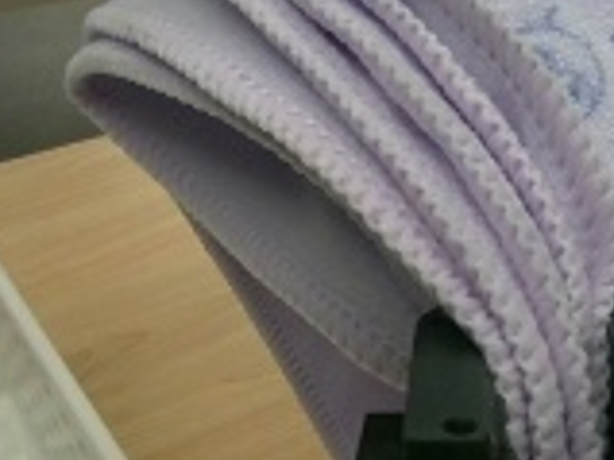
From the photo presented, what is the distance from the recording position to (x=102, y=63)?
11.3 centimetres

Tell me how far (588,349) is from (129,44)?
0.218 feet

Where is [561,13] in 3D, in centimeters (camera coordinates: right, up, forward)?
(4.5, 3.9, 14.8)

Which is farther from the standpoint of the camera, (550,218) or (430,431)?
(550,218)

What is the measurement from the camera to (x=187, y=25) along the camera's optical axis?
10.6cm

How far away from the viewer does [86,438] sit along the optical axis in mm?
261

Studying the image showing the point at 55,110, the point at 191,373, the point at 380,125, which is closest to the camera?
the point at 380,125

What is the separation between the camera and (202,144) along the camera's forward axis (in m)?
0.122

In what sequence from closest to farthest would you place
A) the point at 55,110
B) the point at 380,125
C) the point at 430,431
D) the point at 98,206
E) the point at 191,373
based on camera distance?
the point at 430,431 < the point at 380,125 < the point at 191,373 < the point at 98,206 < the point at 55,110

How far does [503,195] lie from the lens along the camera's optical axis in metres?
0.096

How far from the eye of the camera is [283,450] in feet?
1.141

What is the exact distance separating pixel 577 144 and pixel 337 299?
37mm

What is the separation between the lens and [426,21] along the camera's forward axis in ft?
0.371

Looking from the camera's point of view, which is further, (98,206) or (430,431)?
(98,206)

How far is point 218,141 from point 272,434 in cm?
25.3

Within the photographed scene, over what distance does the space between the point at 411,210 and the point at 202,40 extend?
3.1cm

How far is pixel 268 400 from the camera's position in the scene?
14.64 inches

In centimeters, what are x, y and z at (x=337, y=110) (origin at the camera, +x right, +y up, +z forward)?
(0.4, 1.4, 9.9)

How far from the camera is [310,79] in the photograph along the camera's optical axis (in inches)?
3.95

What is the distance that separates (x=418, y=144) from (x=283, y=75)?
0.017m

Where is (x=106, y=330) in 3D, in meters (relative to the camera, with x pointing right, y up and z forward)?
(-0.092, -0.048, 0.414)

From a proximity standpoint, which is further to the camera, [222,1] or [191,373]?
[191,373]

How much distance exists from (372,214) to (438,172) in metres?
0.011
